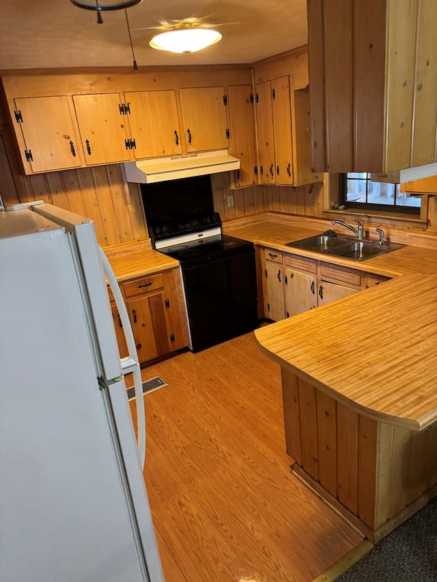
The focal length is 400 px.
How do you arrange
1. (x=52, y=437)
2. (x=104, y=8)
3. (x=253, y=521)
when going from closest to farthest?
(x=52, y=437), (x=104, y=8), (x=253, y=521)

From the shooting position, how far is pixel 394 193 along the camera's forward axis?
11.1ft

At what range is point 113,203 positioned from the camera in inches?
143

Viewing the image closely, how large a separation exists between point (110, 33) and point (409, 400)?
2396mm

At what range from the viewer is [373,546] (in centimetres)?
183

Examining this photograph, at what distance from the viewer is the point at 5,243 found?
0.88 meters

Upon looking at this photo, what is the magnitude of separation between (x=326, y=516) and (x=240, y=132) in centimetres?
326

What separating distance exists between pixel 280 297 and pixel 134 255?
1.43 meters

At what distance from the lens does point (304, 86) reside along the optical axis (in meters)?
3.36

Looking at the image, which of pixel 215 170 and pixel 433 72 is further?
pixel 215 170

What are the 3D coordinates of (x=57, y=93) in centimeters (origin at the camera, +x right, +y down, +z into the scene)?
(-120, -147, 299)

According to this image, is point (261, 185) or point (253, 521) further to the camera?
point (261, 185)

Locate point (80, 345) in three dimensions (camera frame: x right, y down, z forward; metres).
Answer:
(-0.35, 0.14, 1.01)

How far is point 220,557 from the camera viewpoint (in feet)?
6.16

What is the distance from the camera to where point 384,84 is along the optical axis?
1.07 metres

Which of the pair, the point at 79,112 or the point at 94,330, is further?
the point at 79,112

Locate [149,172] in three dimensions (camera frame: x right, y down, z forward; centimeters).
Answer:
(-56, -98, 330)

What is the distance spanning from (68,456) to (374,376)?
1.07 m

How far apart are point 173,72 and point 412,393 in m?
3.17

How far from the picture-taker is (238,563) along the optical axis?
184 cm

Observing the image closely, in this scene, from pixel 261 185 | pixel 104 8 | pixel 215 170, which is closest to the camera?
pixel 104 8

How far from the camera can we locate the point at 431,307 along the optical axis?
6.63ft

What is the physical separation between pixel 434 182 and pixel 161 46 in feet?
5.95
